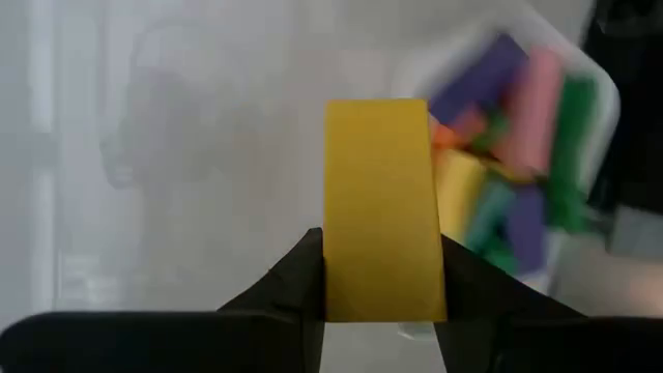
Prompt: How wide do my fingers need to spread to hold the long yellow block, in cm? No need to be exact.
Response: 3 centimeters.

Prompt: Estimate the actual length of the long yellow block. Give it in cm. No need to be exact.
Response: 6 centimeters.

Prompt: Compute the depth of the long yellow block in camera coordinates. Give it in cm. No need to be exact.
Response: 8 centimeters.

